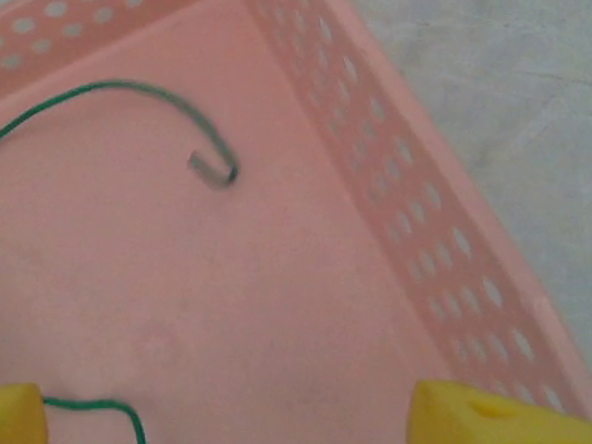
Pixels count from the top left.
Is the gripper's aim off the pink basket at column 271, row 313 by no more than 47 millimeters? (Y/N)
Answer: N
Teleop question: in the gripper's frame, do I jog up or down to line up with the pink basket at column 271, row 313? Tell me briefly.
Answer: Go down.
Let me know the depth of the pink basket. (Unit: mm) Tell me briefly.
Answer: Depth: 226 millimeters.
